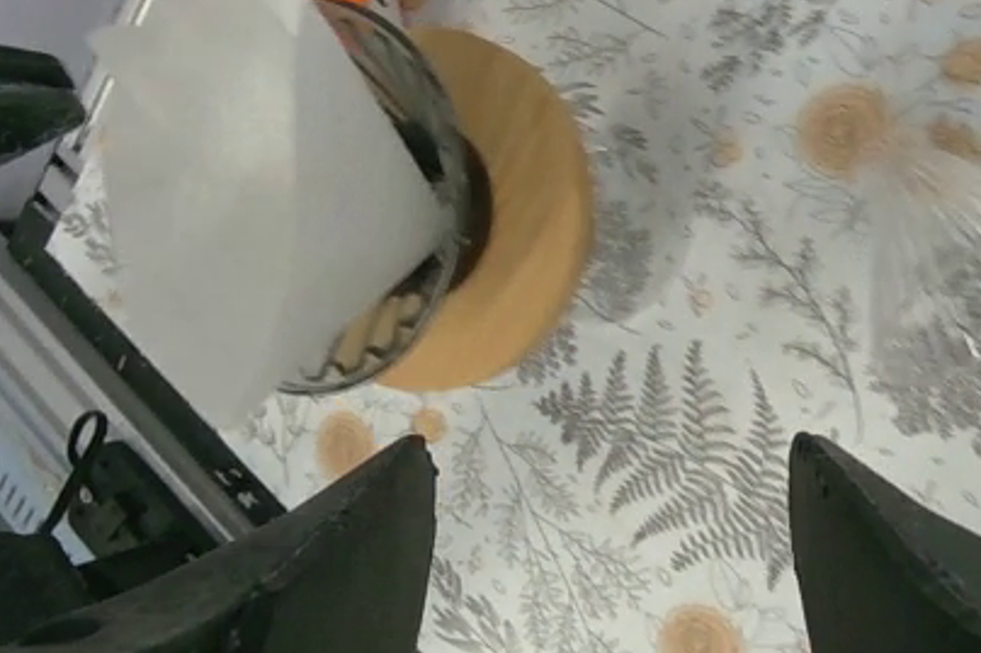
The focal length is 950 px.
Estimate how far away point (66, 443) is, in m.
0.600
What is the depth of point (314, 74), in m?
0.222
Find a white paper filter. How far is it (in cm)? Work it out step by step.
Position in the image: (270, 205)
Endpoints: (121, 27), (336, 332)
Size in pixels = √((336 − 121)² + (332 − 27)²) = 373 px
Real size ≈ 9.5 cm
Depth = focal length × real size ÷ size in pixels = 950 × 9.5 ÷ 373 = 24.2 cm
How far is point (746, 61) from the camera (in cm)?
41.4
